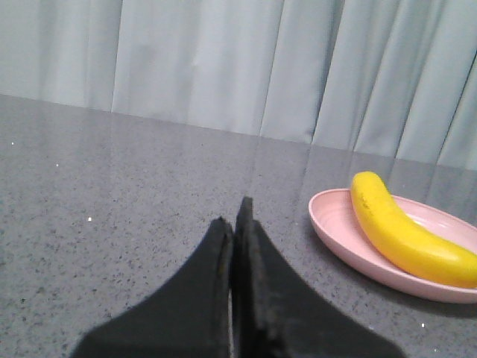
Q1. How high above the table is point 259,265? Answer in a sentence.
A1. Relative to the table, the height of point 259,265 is 5.0 in.

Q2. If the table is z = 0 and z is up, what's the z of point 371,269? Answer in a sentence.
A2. Measured up from the table, point 371,269 is at 0.8 in.

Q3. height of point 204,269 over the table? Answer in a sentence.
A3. Relative to the table, the height of point 204,269 is 4.9 in.

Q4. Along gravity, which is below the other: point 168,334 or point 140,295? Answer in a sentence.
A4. Of point 168,334 and point 140,295, point 140,295 is lower.

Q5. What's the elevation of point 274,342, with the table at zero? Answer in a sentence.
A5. Point 274,342 is 5.2 in above the table.

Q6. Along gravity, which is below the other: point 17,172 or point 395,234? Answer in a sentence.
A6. Of point 17,172 and point 395,234, point 17,172 is lower.

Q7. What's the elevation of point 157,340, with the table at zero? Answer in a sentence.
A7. Measured up from the table, point 157,340 is at 5.2 in.

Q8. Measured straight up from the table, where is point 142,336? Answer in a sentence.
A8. Relative to the table, the height of point 142,336 is 5.2 in.

